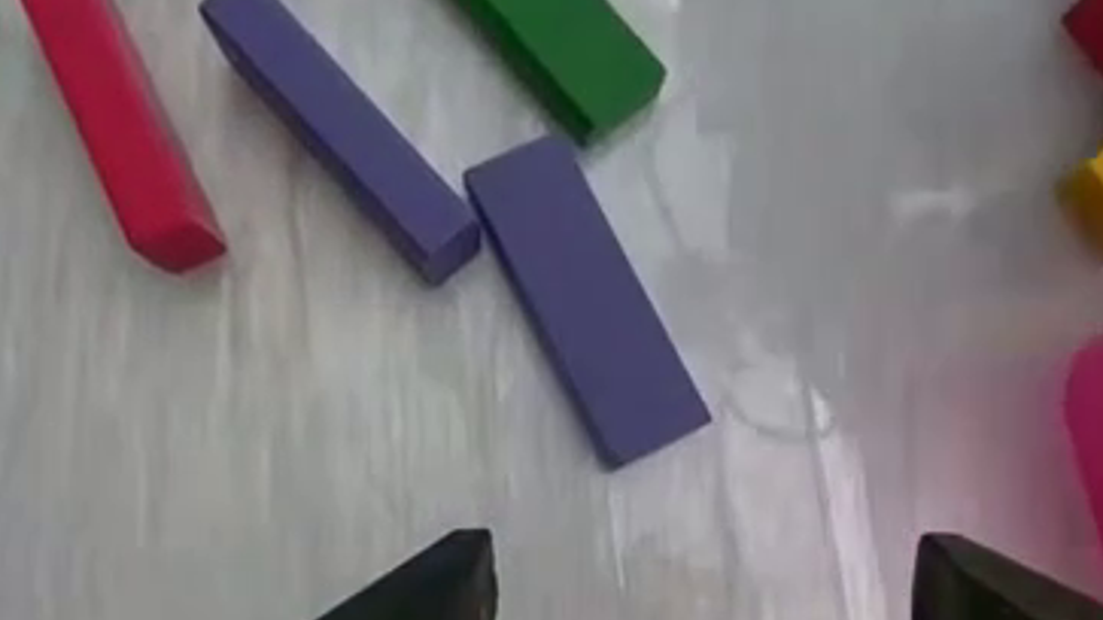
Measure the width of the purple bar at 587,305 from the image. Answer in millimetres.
26 mm
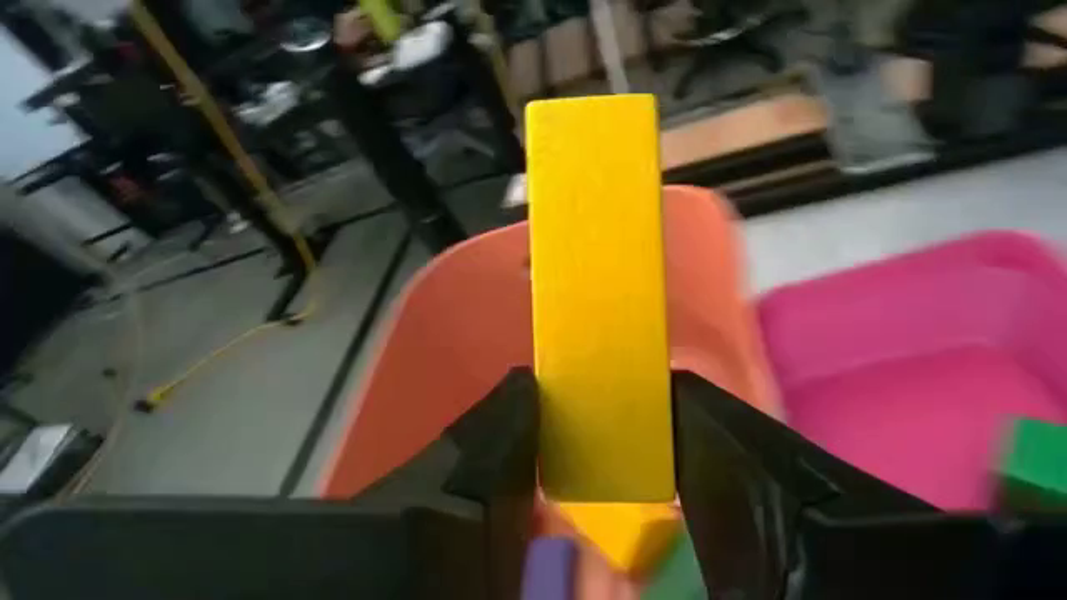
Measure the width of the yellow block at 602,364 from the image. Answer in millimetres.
24 mm
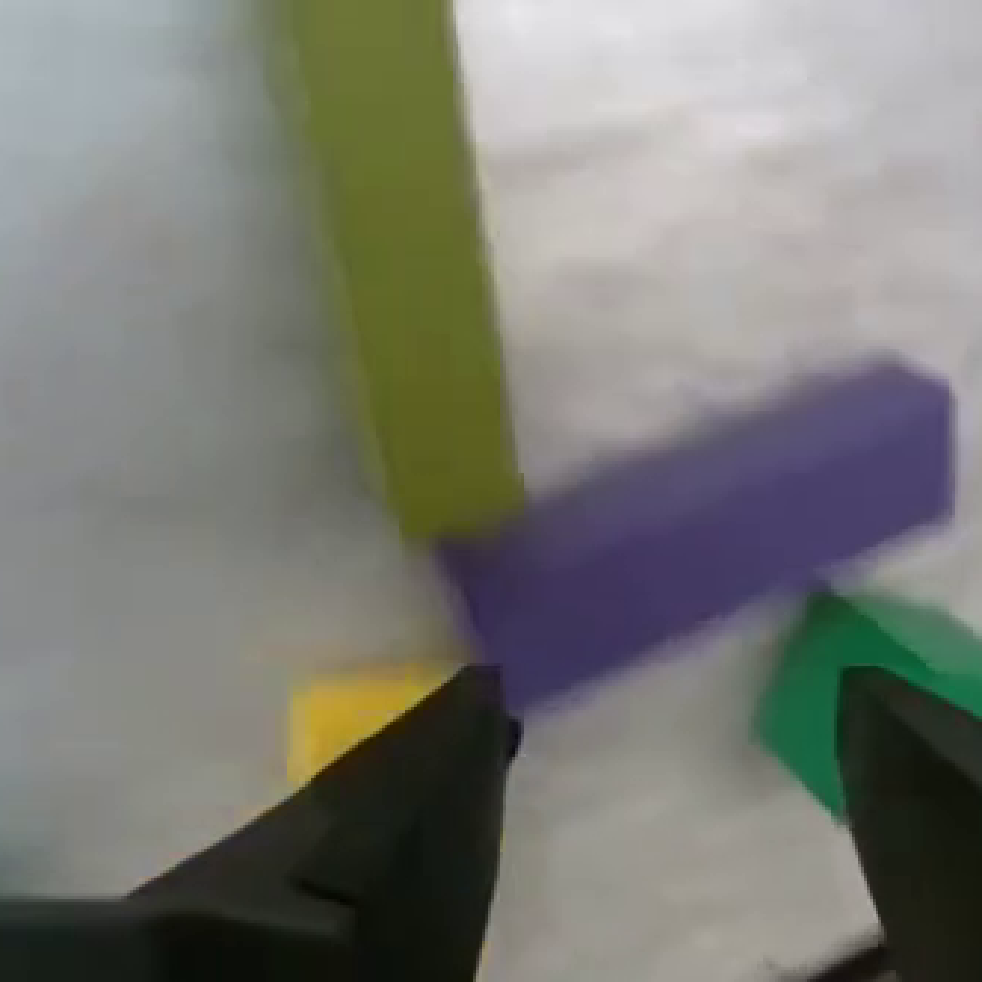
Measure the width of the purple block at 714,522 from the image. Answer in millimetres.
26 mm
